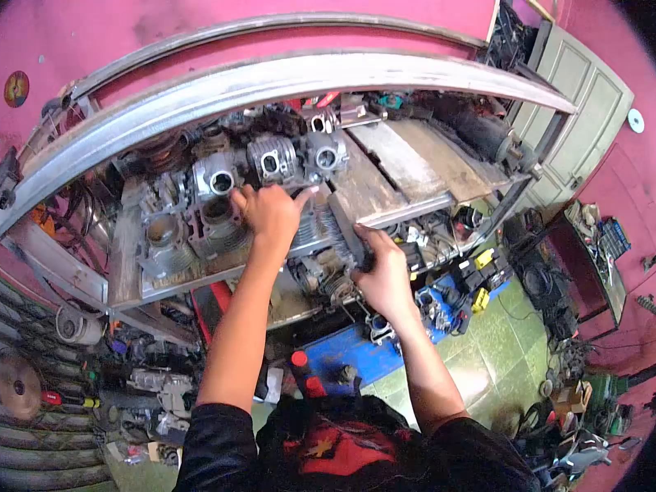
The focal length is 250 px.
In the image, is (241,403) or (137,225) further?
(137,225)

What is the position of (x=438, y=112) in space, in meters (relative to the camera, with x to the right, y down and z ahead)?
(0.439, -0.517, 0.819)

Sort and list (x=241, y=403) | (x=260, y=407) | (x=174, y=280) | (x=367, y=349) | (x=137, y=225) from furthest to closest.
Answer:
1. (x=260, y=407)
2. (x=367, y=349)
3. (x=137, y=225)
4. (x=174, y=280)
5. (x=241, y=403)

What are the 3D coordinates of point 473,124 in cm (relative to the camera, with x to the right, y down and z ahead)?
(55.9, -45.5, 76.1)

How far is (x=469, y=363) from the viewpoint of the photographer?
133.3 cm

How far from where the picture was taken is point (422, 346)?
1.083 ft

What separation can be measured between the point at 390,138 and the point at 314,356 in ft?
2.847

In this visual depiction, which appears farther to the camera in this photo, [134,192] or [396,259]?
[134,192]

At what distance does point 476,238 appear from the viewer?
1240 mm

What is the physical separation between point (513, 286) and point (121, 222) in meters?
2.427

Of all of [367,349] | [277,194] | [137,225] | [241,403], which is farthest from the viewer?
[367,349]

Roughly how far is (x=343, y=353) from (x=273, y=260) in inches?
29.29

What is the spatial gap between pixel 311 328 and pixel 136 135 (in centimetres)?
133.1

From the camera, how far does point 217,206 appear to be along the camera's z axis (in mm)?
492

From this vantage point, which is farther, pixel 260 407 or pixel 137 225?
pixel 260 407

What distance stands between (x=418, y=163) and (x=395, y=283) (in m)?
0.505

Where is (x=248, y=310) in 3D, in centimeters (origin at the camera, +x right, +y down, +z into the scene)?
(-11.5, 9.4, 34.8)

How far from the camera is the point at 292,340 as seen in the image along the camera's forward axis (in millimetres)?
1352

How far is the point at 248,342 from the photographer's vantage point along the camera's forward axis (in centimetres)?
34.1

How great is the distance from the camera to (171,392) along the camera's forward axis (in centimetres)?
89.2

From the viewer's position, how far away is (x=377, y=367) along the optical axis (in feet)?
3.216

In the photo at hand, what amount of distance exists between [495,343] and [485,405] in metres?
0.468

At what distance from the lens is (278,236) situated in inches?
15.51
